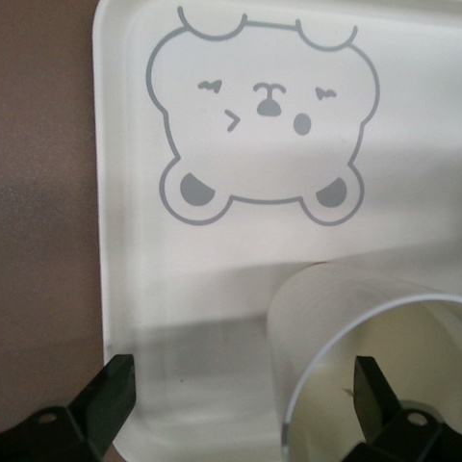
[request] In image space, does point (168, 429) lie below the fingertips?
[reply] yes
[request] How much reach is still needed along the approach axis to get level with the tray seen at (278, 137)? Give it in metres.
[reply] 0.013
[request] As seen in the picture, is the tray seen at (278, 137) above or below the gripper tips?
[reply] above
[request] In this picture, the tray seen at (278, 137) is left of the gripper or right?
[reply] right
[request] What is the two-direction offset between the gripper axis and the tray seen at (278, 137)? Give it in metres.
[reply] right: 0.015, up: 0.106
